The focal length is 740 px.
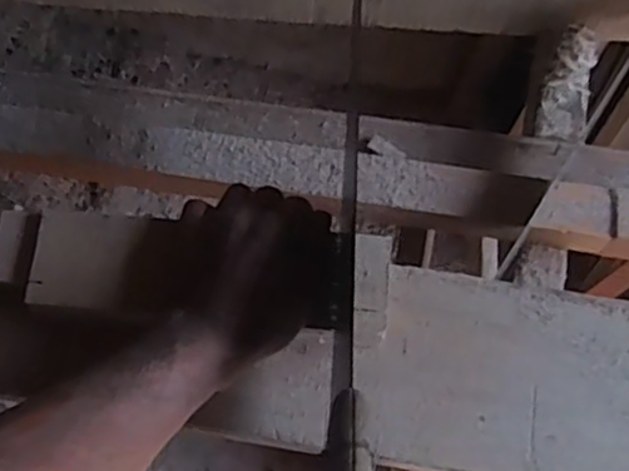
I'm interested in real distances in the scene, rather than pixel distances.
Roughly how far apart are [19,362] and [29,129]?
0.25 metres

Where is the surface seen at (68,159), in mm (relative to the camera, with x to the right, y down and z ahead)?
(-217, -65, 637)

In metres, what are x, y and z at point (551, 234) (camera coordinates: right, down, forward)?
(0.199, 0.002, 0.655)

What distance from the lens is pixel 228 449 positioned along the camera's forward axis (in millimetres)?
1122

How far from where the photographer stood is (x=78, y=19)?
122.2 cm

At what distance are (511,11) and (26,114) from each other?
45.8 centimetres

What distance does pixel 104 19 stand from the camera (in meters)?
1.24

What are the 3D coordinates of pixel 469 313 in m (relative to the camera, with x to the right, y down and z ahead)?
(0.106, 0.056, 0.527)

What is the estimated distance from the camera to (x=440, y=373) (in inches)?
20.06

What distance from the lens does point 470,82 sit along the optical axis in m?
1.23

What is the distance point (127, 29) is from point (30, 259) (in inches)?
33.51

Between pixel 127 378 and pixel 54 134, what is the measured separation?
34.9 centimetres

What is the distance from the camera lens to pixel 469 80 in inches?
48.43

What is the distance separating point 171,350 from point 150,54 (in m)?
0.95

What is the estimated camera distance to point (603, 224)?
64.8 cm

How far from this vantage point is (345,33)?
4.193ft

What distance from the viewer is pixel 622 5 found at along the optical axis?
729mm
